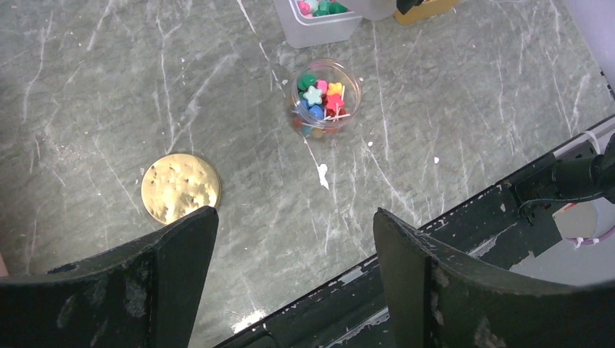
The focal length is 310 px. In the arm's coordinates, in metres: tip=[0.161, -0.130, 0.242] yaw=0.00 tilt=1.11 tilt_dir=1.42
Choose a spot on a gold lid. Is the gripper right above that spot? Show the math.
Gold lid: pixel (180, 185)
Spot straight below the gripper: (245, 228)
Error right in the image: about -0.076 m
Error up in the image: about 0.046 m
Image right, in the arm's axes = (cos(yaw), sin(yaw)) = (cos(0.00), sin(0.00)) = (1.000, 0.000)
Image up, in the arm's axes = (-sin(yaw), cos(yaw)) = (0.000, 1.000)
Move = error right * image right + error up * image up = -0.076 * (1.000, 0.000) + 0.046 * (0.000, 1.000) = (-0.076, 0.046) m
New position = tip + move = (0.161, -0.130) + (-0.076, 0.046) = (0.085, -0.084) m
Length of the move = sqrt((-0.076)^2 + 0.046^2) = 0.089 m
Lined up (within 0.02 m)? 0.089 >= 0.02, so no
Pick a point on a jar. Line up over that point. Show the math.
Jar: pixel (315, 125)
Spot straight below the gripper: (245, 228)
Error right in the image: about 0.072 m
Error up in the image: about 0.123 m
Image right, in the arm's axes = (cos(yaw), sin(yaw)) = (cos(0.00), sin(0.00)) = (1.000, 0.000)
Image up, in the arm's axes = (-sin(yaw), cos(yaw)) = (0.000, 1.000)
Move = error right * image right + error up * image up = 0.072 * (1.000, 0.000) + 0.123 * (0.000, 1.000) = (0.072, 0.123) m
New position = tip + move = (0.161, -0.130) + (0.072, 0.123) = (0.233, -0.007) m
Length of the move = sqrt(0.072^2 + 0.123^2) = 0.143 m
Lined up already (within 0.02 m)? 0.143 >= 0.02, so no
